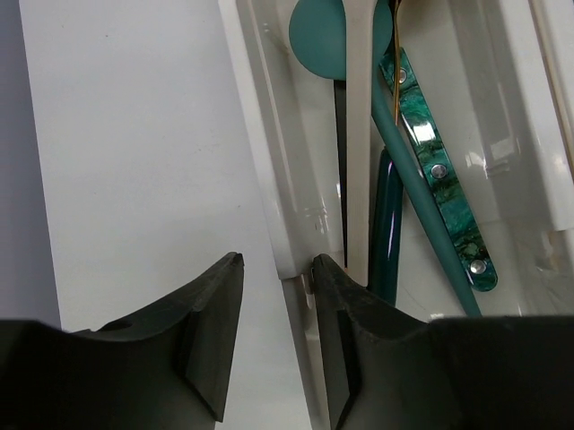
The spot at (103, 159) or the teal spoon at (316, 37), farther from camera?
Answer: the spot at (103, 159)
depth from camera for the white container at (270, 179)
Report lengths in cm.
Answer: 13.5cm
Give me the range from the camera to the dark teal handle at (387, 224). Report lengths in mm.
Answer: 162mm
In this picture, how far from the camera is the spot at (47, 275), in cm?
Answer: 26.7cm
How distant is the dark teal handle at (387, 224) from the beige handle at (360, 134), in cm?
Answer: 4.4cm
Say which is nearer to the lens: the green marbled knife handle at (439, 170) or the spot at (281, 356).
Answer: the green marbled knife handle at (439, 170)
